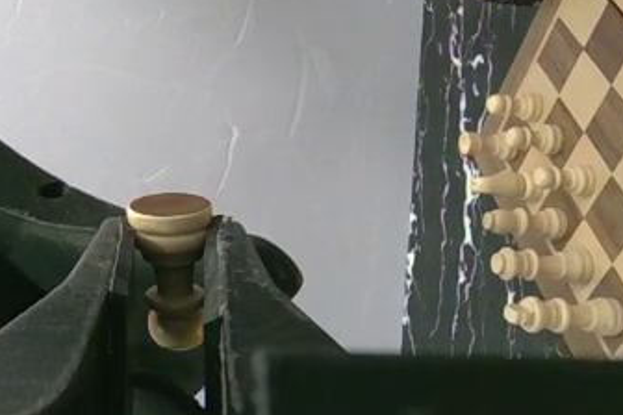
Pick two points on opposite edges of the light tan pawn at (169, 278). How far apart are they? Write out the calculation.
True size ≈ 2.8 cm
Edge pixels: (169, 193), (169, 349)
Size in pixels = 349 - 193 = 156 px
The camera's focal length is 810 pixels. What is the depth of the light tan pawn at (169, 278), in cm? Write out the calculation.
Distance from the camera = focal length × true size / size in pixels = 810 × 2.8 / 156 = 14.5 cm
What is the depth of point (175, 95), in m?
0.689
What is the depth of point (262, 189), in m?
0.706
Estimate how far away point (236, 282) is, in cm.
10.8
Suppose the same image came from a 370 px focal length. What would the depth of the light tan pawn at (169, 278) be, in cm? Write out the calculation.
Distance from the camera = focal length × true size / size in pixels = 370 × 2.8 / 156 = 6.6 cm
